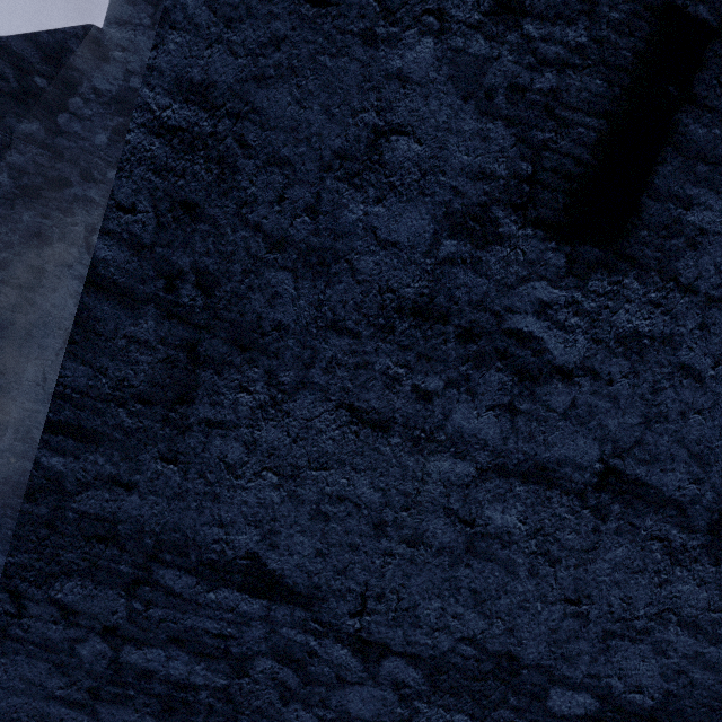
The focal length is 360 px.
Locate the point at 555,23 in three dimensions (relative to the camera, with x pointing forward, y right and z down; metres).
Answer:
(1.27, 0.68, -1.19)

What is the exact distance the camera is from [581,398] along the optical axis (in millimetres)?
1426

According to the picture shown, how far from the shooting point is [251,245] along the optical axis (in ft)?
4.48

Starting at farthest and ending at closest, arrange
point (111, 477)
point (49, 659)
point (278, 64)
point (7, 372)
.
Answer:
point (7, 372) → point (49, 659) → point (111, 477) → point (278, 64)

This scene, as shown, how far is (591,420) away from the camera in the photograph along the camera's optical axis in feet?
4.71

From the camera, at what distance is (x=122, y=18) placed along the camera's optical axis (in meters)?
3.56

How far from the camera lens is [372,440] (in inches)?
57.2

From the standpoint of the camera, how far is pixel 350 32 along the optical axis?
1.28 metres

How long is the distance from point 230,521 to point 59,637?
942 millimetres

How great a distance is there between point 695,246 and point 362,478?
5.08ft

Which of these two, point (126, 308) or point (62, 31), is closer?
point (126, 308)

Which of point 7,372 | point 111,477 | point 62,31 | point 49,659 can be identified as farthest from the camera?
point 7,372

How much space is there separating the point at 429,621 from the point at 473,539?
41 centimetres

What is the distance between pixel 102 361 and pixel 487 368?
1.52m

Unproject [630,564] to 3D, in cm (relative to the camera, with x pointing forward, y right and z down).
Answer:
(151, 112, 85)

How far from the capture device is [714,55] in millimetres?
1275

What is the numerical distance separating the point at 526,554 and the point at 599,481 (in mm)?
426

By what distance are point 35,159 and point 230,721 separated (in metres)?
4.93

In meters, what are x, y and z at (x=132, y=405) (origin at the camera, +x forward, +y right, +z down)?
(1.44, -0.91, 0.18)

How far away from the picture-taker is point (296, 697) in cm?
160

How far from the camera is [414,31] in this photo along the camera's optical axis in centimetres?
127

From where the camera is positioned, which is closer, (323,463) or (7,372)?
(323,463)
